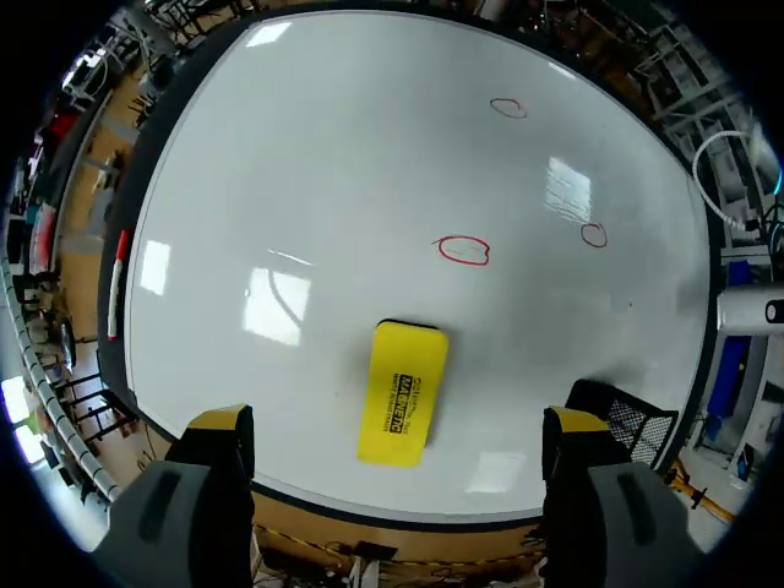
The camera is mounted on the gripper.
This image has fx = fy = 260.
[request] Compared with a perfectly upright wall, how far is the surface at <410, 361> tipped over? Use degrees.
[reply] 87
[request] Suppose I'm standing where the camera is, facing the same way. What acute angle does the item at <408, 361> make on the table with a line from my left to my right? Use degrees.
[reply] 81
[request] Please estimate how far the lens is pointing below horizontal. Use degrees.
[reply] 90
